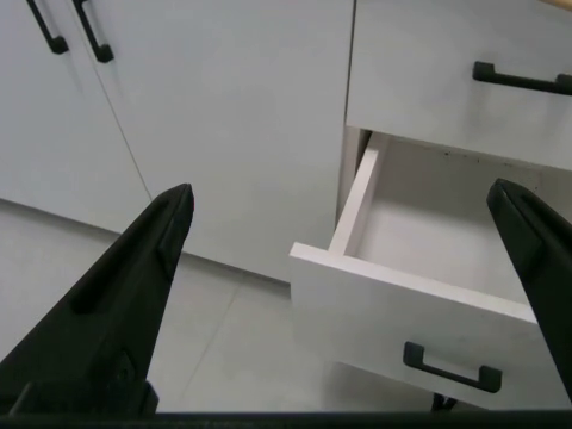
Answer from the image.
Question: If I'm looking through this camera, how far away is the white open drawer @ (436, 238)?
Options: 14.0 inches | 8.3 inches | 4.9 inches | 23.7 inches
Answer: 23.7 inches

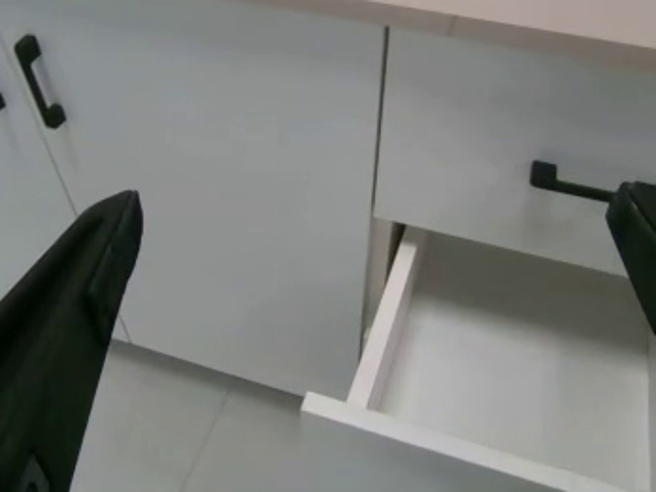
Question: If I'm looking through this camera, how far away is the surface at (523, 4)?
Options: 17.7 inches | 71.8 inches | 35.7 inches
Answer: 17.7 inches

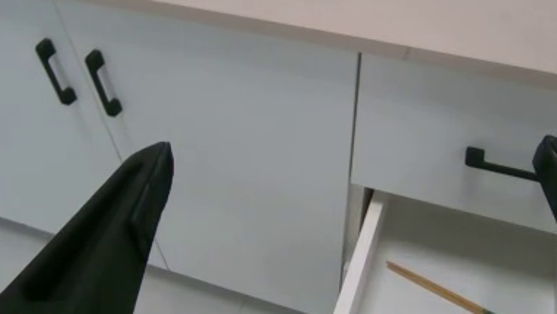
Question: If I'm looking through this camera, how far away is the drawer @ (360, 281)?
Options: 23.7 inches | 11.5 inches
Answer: 23.7 inches

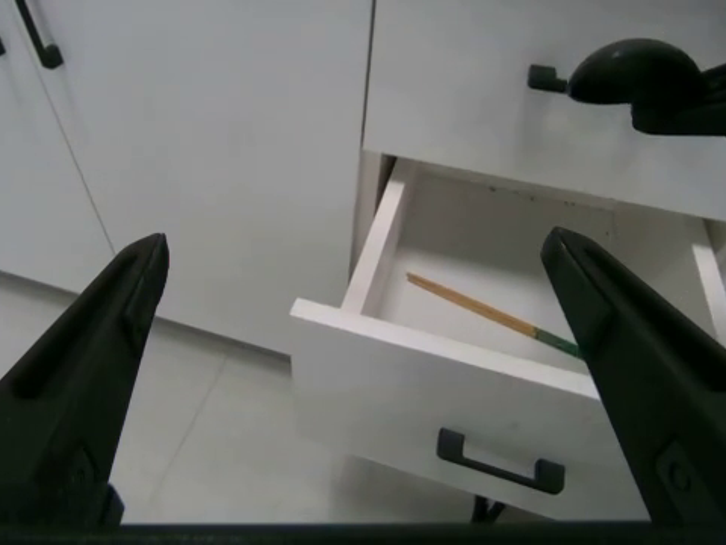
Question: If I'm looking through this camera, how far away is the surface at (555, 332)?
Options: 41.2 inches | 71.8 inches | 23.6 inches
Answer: 23.6 inches

